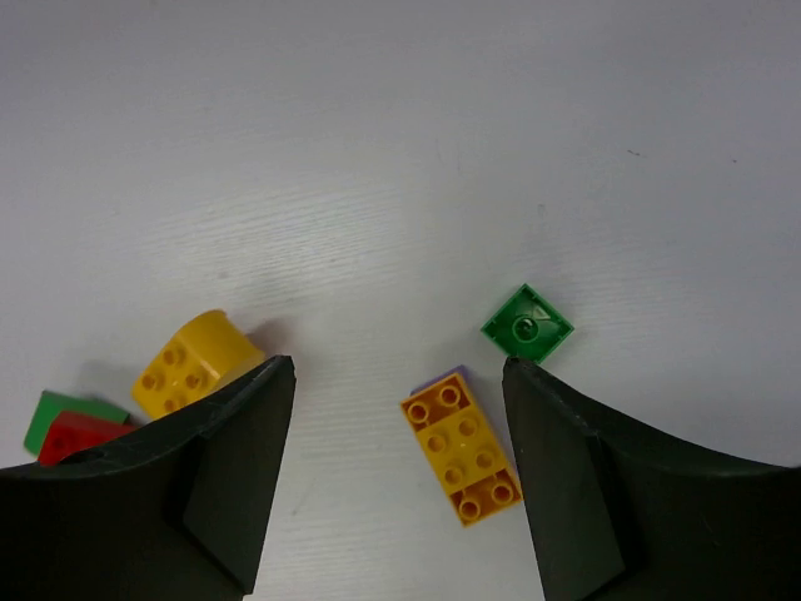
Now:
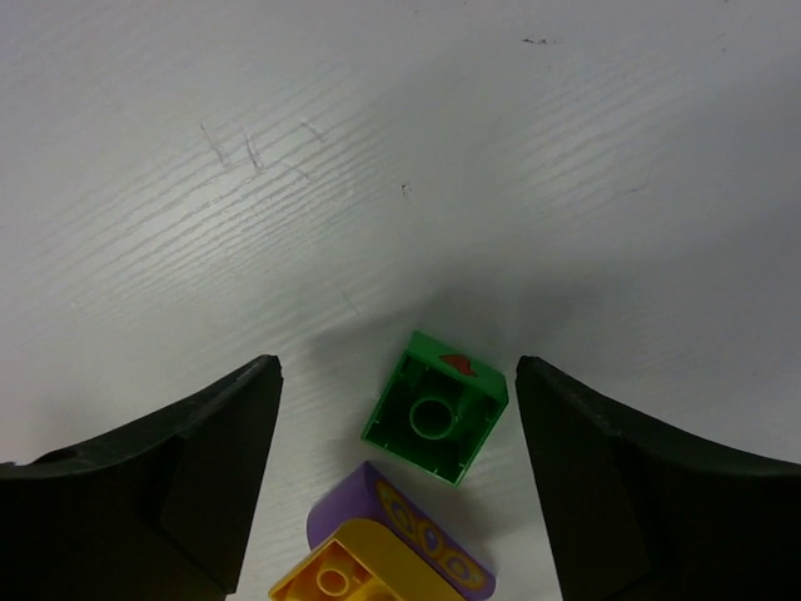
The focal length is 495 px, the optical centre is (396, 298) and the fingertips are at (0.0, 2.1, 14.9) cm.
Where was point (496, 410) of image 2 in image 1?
[564, 331]
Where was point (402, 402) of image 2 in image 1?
[508, 319]
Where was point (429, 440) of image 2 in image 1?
[523, 342]
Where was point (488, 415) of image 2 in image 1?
[559, 333]
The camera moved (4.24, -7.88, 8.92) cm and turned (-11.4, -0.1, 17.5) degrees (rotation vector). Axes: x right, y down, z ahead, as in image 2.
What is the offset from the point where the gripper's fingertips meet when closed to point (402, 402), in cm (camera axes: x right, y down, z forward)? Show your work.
Same point in image 1: (508, 319)
Lens distortion: small
Without the rotation = (508, 319) rotated by (11.4, 0.1, -17.5) degrees = (497, 186)
Disparity in y = 186 - 402 = -216 px
Pixels from centre = 186 - 298 = -112 px
Depth = (focal length · move down - pixels from centre · move ahead) / disparity = (495 · (-7.88) - (-112) · 8.92) / (-216) = (-3900.6 - (-999.04)) / (-216) = -2901.56 / (-216) = 13.4 cm
Right of the camera = (x - centre x) · depth / focal length = (402 - 396) · 13.4 / 495 = 0.2 cm
Down from the camera = (y - centre y) · depth / focal length = (402 - 298) · 13.4 / 495 = 2.8 cm
Offset = (right, down, depth) - fingertips = (0.2, 2.8, 13.4) - (0.0, 2.1, 14.9) = (0.2, 0.7, -1.5) cm
Between the fingers? yes
